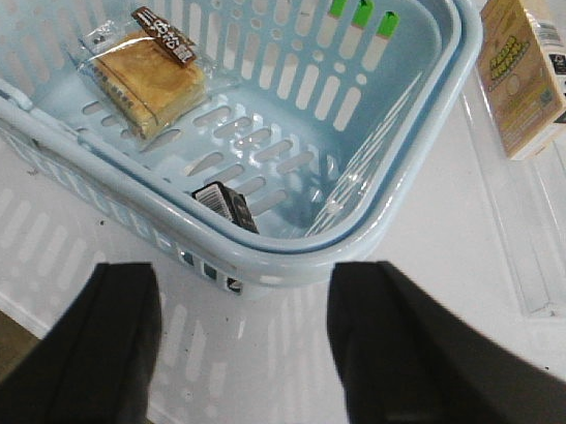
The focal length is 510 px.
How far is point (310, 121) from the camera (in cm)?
45.4
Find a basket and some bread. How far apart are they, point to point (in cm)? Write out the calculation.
Basket: at (349, 38), depth ~ 36.9 cm
Bread: at (153, 90), depth ~ 42.0 cm
Offset in the image plane ~ 15.2 cm
Depth offset = 42.0 - 36.9 = 5.1 cm
Straight-line distance = sqrt(offset in the image plane**2 + depth offset**2) = sqrt(15.2**2 + 5.1**2) = 16.0 cm
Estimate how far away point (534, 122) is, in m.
0.430
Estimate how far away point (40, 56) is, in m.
0.425
